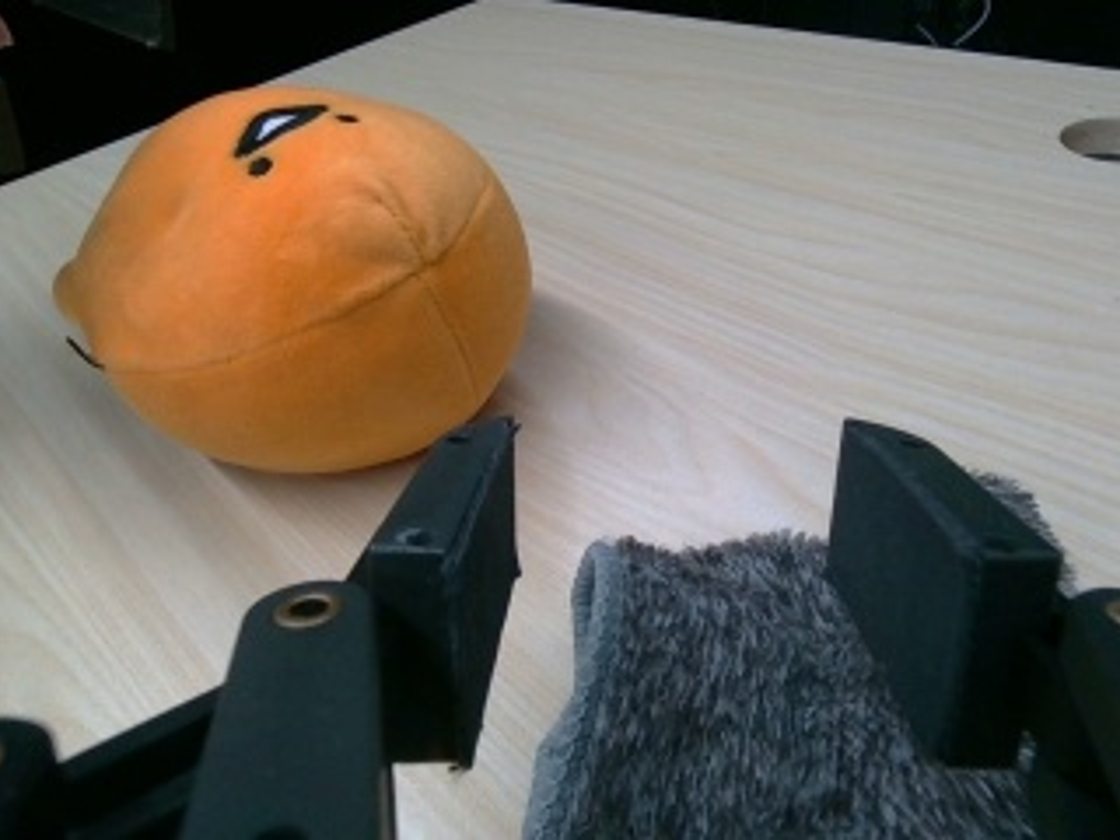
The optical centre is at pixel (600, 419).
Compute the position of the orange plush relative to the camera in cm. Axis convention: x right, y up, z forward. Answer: [-7.3, 3.5, 18.3]
